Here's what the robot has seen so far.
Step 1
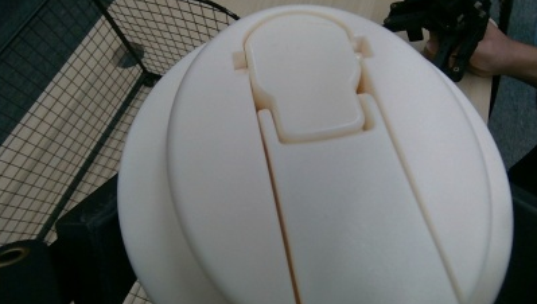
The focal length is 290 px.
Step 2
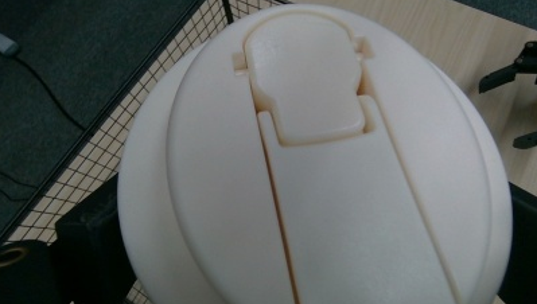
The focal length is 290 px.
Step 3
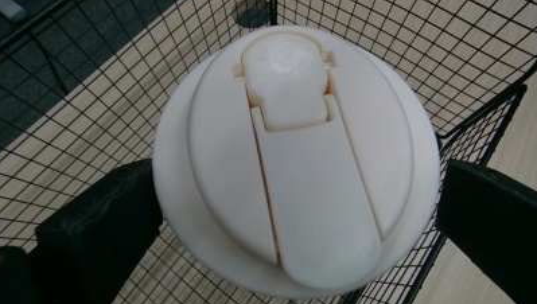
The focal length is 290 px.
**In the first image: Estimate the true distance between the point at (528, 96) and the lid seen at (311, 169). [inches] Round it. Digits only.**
56

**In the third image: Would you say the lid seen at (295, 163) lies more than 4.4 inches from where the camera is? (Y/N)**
N

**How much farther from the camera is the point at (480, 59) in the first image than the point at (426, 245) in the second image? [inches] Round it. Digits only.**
12

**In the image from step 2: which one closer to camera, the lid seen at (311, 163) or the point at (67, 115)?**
lid seen at (311, 163)

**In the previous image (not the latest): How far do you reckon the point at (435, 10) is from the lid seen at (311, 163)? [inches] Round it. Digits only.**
20

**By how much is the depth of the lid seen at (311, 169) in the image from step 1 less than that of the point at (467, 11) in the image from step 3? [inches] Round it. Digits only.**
11

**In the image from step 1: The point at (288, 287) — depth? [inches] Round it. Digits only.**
2

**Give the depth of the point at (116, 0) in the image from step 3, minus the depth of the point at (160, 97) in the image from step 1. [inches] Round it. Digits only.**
43

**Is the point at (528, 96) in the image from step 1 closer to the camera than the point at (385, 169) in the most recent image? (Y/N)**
N

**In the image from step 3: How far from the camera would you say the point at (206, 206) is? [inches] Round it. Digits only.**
3

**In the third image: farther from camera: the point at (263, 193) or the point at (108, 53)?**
point at (108, 53)

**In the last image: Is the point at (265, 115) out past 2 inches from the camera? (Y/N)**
Y

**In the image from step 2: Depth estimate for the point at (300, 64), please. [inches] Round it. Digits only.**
3

